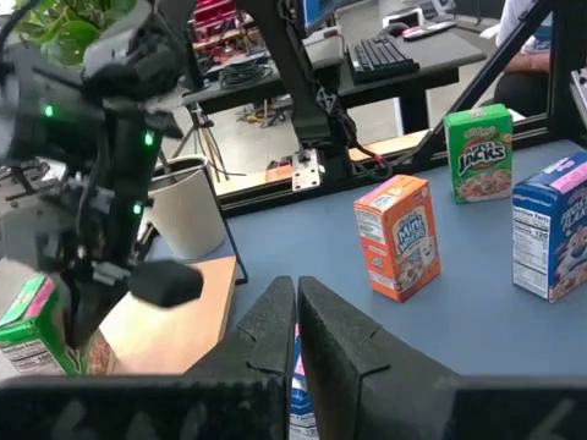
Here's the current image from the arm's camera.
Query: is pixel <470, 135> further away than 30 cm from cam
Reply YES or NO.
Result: YES
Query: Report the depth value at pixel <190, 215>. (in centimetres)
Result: about 58.5 cm
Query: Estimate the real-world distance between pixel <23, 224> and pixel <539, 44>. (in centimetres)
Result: about 140.2 cm
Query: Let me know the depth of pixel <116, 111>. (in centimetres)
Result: about 29.3 cm
